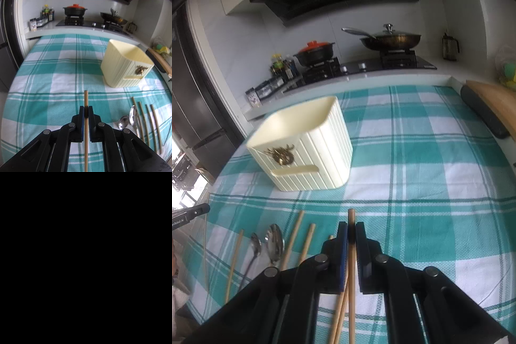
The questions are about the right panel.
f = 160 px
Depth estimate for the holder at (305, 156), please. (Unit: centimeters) 23.8
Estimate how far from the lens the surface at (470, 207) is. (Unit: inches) 7.5
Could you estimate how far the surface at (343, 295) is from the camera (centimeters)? 16.4
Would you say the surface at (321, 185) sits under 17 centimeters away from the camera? No.
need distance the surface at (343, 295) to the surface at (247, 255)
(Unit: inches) 7.8
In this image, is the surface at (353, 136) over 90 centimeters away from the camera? No.
